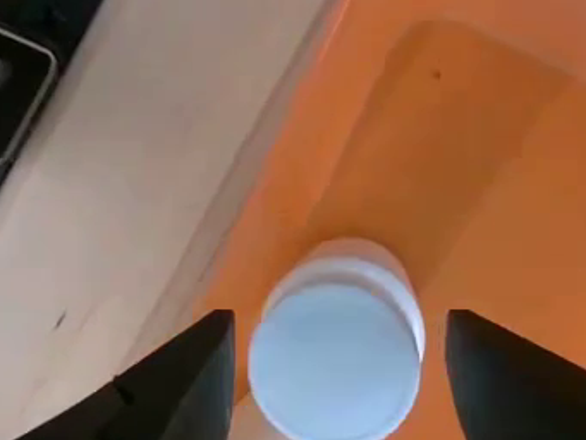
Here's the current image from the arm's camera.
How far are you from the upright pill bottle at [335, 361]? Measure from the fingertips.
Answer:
0.2 in
